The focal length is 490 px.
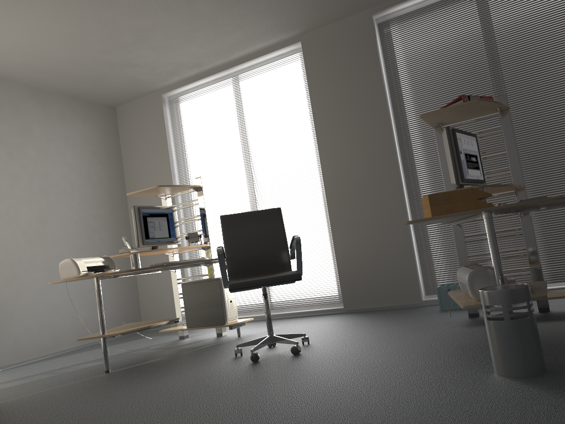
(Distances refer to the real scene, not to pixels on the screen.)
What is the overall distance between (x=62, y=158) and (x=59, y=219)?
74 centimetres

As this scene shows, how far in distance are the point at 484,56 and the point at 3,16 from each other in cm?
421

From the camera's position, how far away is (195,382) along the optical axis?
2.87 m

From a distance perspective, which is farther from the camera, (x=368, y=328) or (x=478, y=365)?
(x=368, y=328)

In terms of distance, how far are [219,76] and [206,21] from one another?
4.05 ft

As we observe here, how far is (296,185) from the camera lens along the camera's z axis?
18.1 feet

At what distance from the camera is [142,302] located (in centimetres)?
632

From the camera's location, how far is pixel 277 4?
4583 mm

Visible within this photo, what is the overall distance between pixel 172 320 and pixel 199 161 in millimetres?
2577

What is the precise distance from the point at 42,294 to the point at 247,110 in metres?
3.00

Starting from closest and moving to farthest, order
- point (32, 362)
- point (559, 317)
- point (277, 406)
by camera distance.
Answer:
point (277, 406) → point (559, 317) → point (32, 362)

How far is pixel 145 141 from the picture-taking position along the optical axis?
20.8 ft

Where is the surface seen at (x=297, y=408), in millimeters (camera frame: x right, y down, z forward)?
(65, 838, 2089)

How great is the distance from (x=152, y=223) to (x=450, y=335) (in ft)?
8.97

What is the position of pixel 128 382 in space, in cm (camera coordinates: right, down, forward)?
(-100, 111, 318)

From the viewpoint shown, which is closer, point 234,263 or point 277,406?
point 277,406

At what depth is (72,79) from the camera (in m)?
5.53

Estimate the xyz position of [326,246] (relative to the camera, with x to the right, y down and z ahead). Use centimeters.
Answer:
(47, 36, 518)

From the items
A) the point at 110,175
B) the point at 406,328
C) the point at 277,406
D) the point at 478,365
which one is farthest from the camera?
the point at 110,175

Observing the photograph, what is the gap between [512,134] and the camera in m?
3.52

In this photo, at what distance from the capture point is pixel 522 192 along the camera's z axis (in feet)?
11.4

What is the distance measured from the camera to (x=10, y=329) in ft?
15.8

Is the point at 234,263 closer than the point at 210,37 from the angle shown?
Yes
